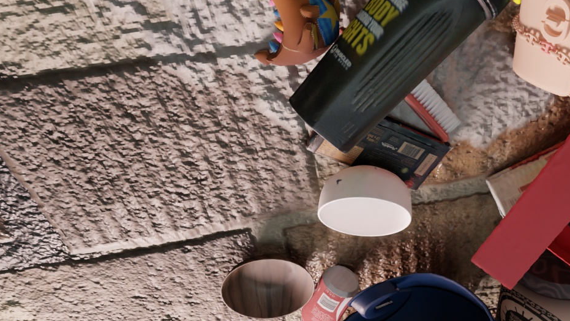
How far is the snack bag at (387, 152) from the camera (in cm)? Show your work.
Endpoints: (313, 132), (429, 174)
Actual span ≈ 13.7 cm
Span in pixels = √((429 − 313)² + (174 − 132)²) = 123 px
Focal length ≈ 560 px
Depth = focal length × actual span / span in pixels = 560 × 13.7 / 123 = 62.4 cm
